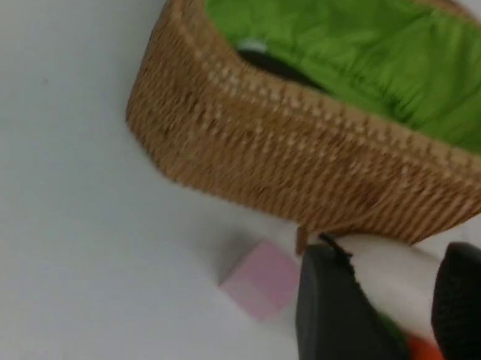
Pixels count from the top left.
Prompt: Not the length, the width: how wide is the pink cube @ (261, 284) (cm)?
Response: 5 centimetres

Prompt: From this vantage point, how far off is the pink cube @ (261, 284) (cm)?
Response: 35 centimetres

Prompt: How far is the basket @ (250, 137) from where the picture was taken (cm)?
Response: 34 centimetres

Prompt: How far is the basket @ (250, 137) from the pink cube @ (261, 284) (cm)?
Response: 9 centimetres

